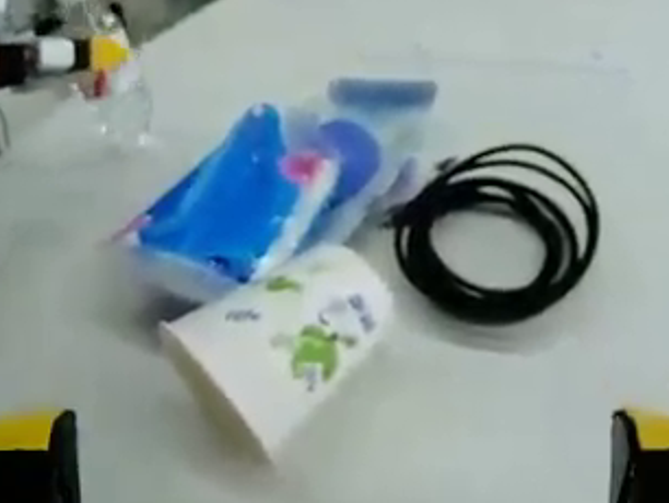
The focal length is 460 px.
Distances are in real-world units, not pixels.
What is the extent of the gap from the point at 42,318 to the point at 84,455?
0.393ft

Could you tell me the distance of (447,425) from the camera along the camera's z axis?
0.180 meters

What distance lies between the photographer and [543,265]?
222mm

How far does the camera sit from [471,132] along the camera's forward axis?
323mm

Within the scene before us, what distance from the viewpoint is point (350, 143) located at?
319 millimetres

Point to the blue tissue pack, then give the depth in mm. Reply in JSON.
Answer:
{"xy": [254, 197], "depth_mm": 257}

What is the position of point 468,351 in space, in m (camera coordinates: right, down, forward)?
(0.061, 0.046, 0.202)

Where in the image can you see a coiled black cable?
(499,224)

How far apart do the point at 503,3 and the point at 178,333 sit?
590 mm

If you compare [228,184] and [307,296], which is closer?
[307,296]

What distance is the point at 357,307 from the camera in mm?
180

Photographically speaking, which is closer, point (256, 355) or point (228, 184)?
point (256, 355)

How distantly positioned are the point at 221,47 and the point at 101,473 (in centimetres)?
55.7

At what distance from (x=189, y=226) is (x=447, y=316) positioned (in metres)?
0.134

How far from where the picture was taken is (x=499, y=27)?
46.4 cm

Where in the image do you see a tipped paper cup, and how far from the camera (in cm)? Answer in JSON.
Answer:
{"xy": [283, 344], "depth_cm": 15.9}

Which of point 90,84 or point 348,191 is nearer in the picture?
point 348,191

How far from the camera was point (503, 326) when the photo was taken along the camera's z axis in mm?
207

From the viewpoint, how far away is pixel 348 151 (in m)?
0.311

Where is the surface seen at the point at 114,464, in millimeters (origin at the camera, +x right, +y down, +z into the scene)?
(-105, 105, 189)
